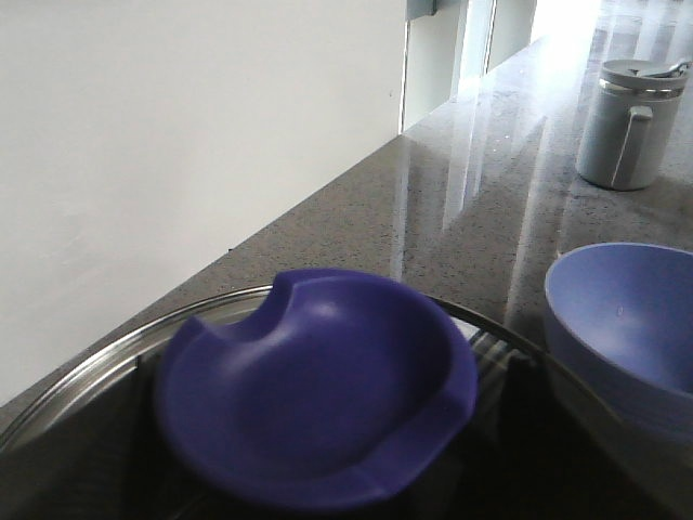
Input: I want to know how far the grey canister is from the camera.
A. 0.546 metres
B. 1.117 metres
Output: A
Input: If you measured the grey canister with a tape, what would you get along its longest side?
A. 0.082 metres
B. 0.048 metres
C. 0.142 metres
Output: C
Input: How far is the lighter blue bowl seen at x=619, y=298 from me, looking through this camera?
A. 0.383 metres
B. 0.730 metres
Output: A
